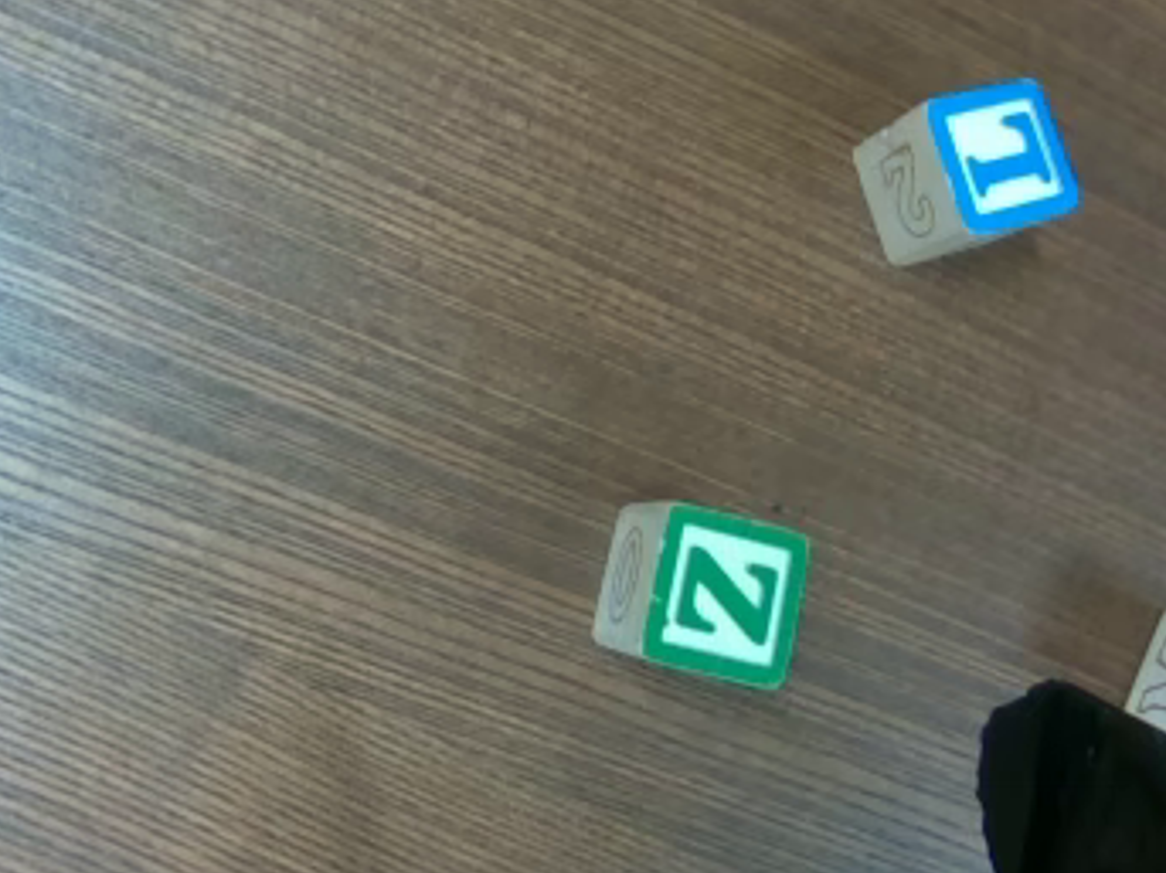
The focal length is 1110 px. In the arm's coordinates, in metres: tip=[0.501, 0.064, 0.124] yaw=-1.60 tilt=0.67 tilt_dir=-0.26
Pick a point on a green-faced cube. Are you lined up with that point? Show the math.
Green-faced cube: pixel (701, 589)
Spot straight below the gripper: (357, 642)
Error right in the image ≈ 0.062 m
Error up in the image ≈ 0.012 m
Image right, in the arm's axes = (cos(yaw), sin(yaw)) = (cos(-1.60), sin(-1.60)) = (-0.029, -1.000)
Image up, in the arm's axes = (-sin(yaw), cos(yaw)) = (1.000, -0.029)
Move = error right · image right + error up · image up = 0.062 · (-0.029, -1.000) + 0.012 · (1.000, -0.029) = (0.010, -0.062) m
Goal = tip + move = (0.501, 0.064) + (0.010, -0.062) = (0.511, 0.002) m
Distance to move = √(0.010² + (-0.062)²) = 0.063 m
Lined up (within 0.02 m)? 0.063 ≥ 0.02, so no
